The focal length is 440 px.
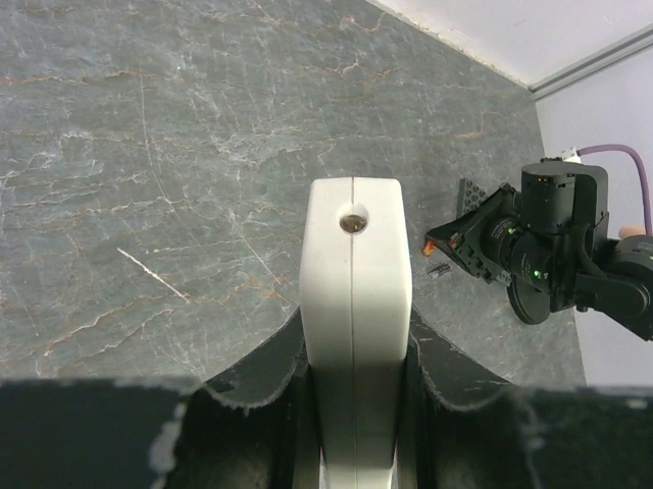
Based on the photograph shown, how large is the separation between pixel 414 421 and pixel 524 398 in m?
0.049

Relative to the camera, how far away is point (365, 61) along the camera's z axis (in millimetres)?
576

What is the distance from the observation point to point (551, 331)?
714mm

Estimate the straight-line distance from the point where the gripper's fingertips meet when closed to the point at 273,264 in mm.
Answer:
292

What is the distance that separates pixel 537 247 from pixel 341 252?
370 mm

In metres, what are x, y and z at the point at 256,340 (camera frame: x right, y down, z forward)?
(-0.063, 0.088, 0.407)

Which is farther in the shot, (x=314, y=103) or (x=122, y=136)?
(x=314, y=103)

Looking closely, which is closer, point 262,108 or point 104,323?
point 104,323

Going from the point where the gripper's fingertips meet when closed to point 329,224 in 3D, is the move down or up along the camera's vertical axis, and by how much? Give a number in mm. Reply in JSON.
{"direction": "up", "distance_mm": 24}

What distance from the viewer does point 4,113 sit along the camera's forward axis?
1.095 feet

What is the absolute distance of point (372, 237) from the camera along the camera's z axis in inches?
3.37

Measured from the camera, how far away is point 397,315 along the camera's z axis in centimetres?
8.2

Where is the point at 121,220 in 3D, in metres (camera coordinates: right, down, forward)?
(-0.161, -0.019, 0.364)

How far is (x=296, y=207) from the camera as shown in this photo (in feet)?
1.523

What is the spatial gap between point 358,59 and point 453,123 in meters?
0.192

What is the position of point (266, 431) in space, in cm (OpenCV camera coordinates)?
(-0.8, 2.4, 5.7)

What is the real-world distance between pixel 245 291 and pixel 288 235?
7.4 centimetres

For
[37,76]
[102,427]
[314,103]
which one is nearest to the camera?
[102,427]

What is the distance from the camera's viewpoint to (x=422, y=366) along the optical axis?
83 mm

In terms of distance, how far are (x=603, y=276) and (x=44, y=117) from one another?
456mm

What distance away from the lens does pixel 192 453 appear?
4.2 cm

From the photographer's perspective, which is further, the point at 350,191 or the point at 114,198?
the point at 114,198

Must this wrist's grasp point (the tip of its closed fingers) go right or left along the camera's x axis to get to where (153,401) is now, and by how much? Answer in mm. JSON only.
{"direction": "left", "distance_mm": 25}

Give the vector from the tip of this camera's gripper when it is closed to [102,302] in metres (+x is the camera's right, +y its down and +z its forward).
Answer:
(-0.178, 0.024, 0.195)

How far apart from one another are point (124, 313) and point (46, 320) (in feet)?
0.163

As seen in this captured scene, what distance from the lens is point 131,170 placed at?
0.376m

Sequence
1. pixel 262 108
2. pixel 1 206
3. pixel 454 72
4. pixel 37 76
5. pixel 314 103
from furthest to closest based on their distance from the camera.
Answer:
pixel 454 72
pixel 314 103
pixel 262 108
pixel 37 76
pixel 1 206
